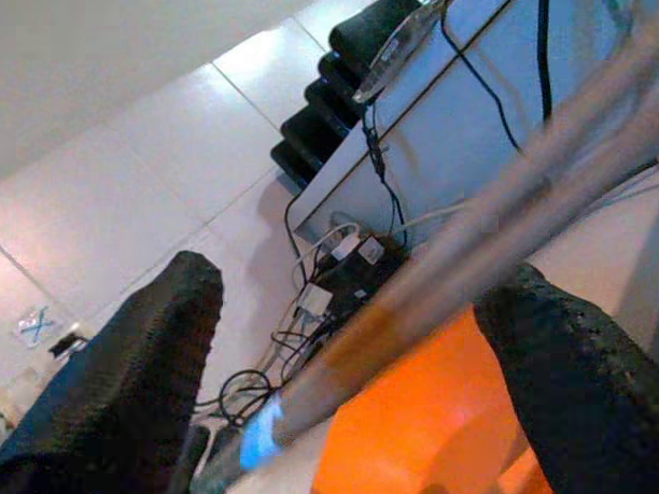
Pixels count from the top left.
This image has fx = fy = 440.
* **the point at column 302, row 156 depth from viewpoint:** 75 centimetres
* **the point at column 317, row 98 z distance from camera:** 66 centimetres
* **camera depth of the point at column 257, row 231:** 86 centimetres
